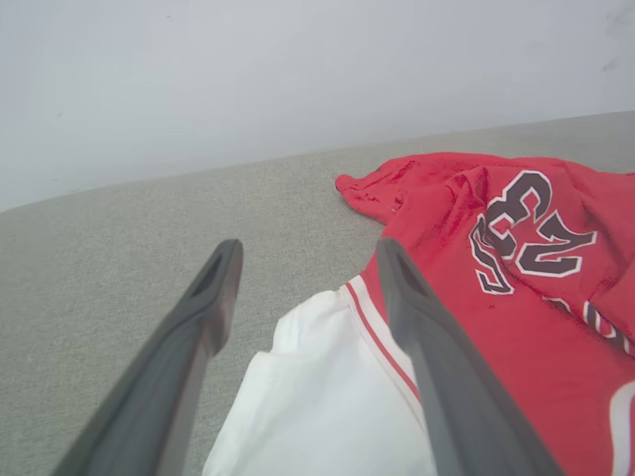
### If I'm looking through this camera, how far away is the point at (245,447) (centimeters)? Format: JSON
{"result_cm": 18.9}

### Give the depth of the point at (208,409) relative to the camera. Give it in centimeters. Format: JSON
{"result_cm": 20.4}

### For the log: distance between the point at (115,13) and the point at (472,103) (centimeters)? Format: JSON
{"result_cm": 63.2}

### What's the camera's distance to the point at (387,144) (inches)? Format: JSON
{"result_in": 18.5}

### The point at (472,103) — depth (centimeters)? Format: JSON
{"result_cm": 67.1}

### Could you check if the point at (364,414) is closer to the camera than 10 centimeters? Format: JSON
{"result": false}

